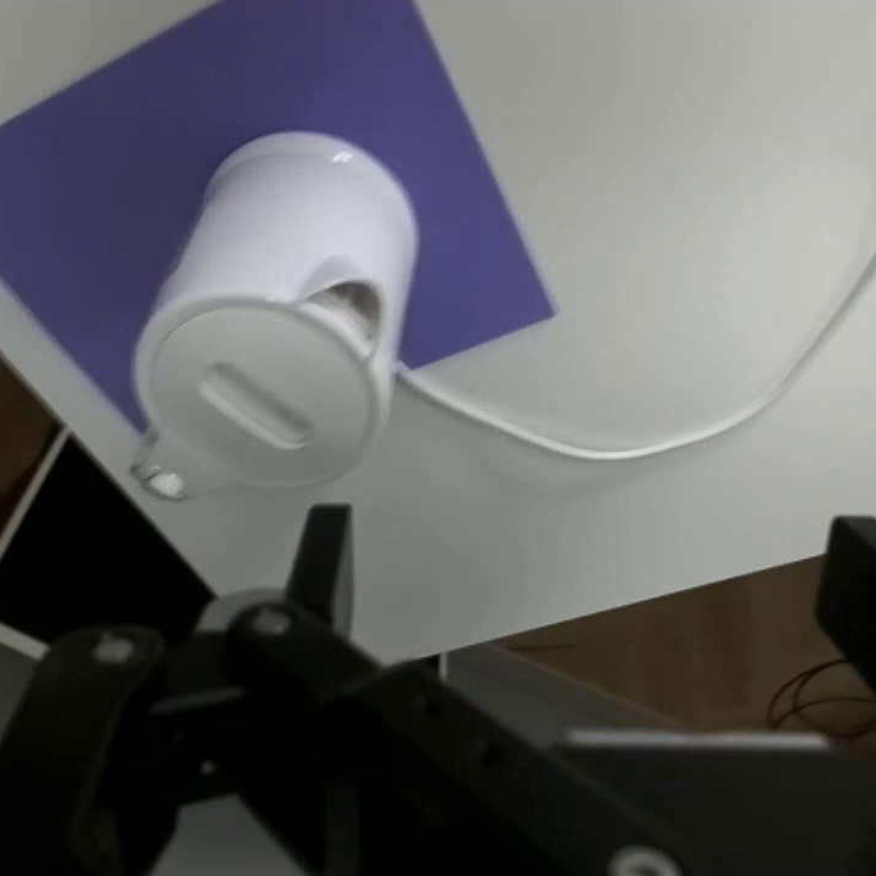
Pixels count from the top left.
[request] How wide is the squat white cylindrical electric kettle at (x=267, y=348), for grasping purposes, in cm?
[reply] 11.5 cm
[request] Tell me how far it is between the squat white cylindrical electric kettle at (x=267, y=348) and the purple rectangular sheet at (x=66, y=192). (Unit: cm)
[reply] 24.4 cm
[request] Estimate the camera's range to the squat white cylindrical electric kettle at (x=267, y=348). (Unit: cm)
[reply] 40.5 cm
